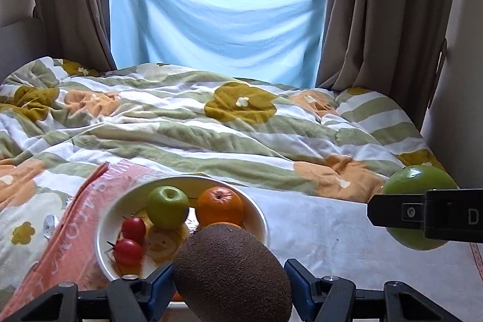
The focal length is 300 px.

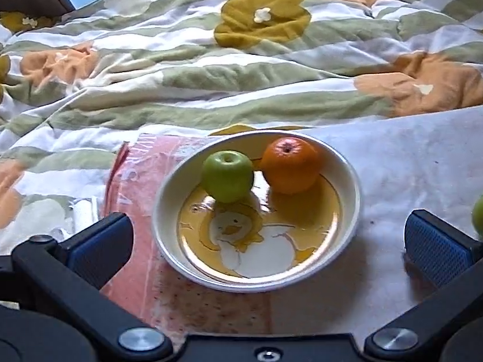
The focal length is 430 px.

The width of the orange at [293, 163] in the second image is 2.3 inches.
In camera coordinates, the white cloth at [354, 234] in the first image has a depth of 15.2 inches.
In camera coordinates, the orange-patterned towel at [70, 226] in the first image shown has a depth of 13.6 inches.
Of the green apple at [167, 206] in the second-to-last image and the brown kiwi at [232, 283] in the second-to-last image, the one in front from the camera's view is the brown kiwi.
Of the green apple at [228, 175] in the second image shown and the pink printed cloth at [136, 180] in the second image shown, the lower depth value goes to the green apple.
